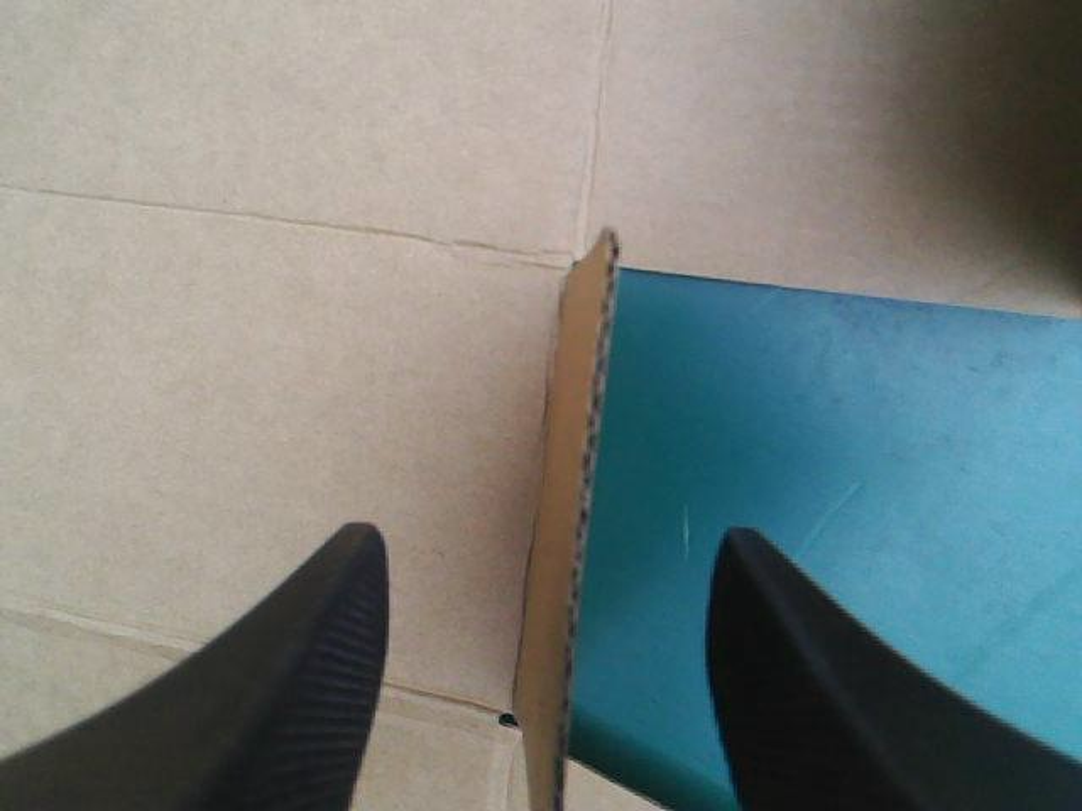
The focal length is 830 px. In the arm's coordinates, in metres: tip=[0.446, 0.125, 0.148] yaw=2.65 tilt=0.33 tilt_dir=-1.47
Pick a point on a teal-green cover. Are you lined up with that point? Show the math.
Teal-green cover: at (896, 438)
Where the gripper would land: (597, 489)
Gap right in the picture ≈ 0.060 m
Gap up in the picture ≈ 0.014 m
Picture right, in the arm's axes = (cos(yaw), sin(yaw)) = (cos(2.65), sin(2.65)) = (-0.882, 0.472)
Picture up, in the arm's axes = (-sin(yaw), cos(yaw)) = (-0.472, -0.882)
Move = gap right × picture right + gap up × picture up = 0.060 × (-0.882, 0.472) + 0.014 × (-0.472, -0.882) = (-0.060, 0.016) m
Target = tip + move = (0.446, 0.125) + (-0.060, 0.016) = (0.386, 0.141) m
Length of the move = √((-0.060)² + 0.016²) = 0.062 m
Lined up (within 0.02 m)? 0.062 ≥ 0.02, so no
